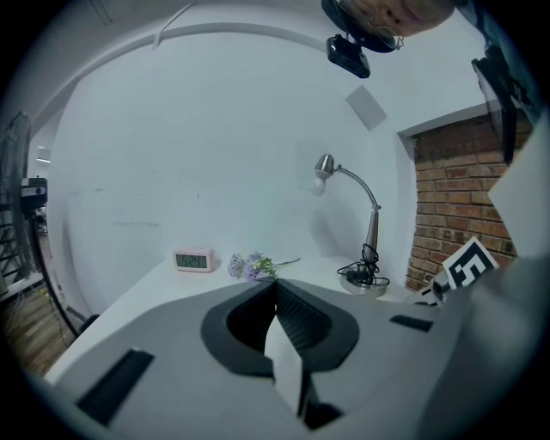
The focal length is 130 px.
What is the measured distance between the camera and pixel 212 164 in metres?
0.431

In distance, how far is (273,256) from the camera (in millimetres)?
511

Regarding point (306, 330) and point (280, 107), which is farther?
point (280, 107)

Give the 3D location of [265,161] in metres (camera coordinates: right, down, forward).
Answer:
(-0.034, -0.217, 0.472)

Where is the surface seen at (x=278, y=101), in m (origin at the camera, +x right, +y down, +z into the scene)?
(0.017, -0.515, 0.456)

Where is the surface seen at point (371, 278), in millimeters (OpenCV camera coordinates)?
(282, 174, 308)

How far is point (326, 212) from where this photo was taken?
1.800 feet

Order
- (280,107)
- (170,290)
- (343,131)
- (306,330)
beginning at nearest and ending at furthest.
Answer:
(306,330) < (170,290) < (280,107) < (343,131)

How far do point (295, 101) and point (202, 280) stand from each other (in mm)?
800

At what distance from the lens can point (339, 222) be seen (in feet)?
1.863

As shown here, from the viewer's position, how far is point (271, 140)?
1.537ft

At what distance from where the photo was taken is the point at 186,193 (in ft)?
1.378

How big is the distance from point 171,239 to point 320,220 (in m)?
0.616

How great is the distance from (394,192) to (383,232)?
0.646ft

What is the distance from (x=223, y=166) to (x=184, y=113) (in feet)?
0.998

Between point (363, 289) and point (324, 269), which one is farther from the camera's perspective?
point (324, 269)

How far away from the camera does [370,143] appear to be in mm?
573

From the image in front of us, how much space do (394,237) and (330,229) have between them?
320mm

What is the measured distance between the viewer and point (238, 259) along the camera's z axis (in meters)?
0.382

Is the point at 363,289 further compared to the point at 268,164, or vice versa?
the point at 268,164

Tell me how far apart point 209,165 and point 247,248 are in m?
0.345

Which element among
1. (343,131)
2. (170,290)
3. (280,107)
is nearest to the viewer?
(170,290)

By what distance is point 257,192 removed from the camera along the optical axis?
0.476 meters
